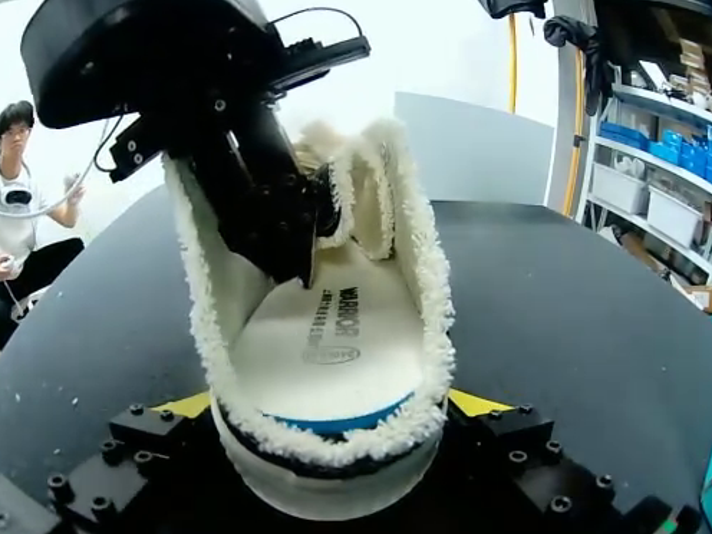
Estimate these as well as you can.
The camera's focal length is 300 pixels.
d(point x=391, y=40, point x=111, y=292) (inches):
64.3
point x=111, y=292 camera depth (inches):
6.8
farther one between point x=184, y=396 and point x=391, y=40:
point x=391, y=40
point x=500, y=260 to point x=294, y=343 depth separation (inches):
5.4
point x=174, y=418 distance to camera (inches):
2.5
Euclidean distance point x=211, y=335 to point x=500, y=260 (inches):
9.1
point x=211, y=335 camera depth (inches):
3.1
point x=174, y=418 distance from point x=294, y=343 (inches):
1.9
